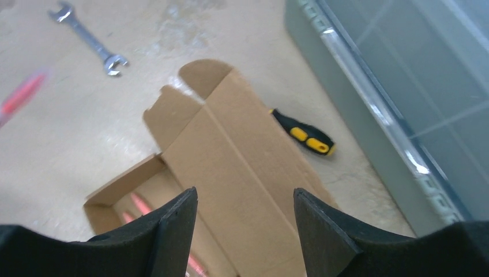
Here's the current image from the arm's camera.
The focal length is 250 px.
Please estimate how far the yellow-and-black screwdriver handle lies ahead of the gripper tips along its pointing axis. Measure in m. 0.156 metres
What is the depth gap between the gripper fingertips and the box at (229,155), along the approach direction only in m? 0.079 metres
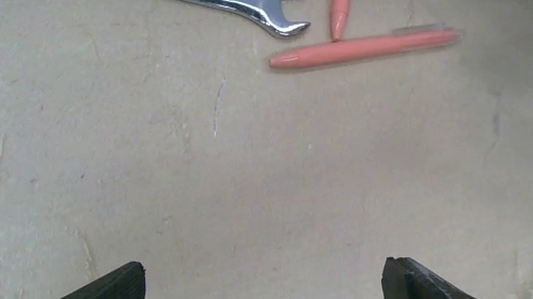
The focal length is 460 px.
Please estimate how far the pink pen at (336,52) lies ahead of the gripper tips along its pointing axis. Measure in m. 0.169 metres
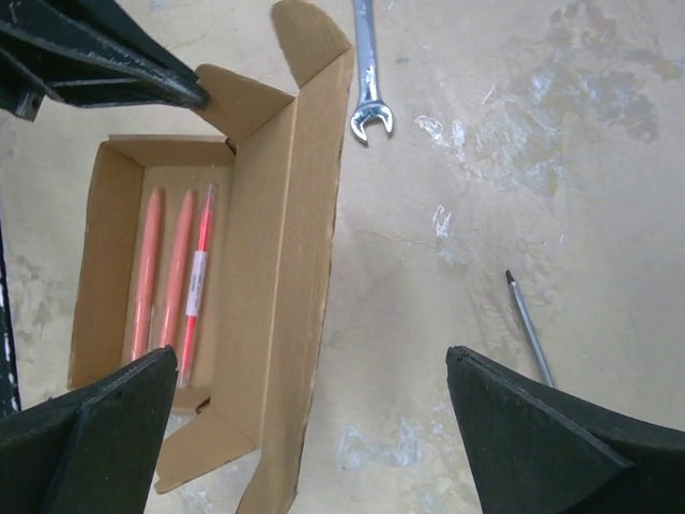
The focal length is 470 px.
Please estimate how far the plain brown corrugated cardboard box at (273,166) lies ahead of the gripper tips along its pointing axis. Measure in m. 0.123 metres
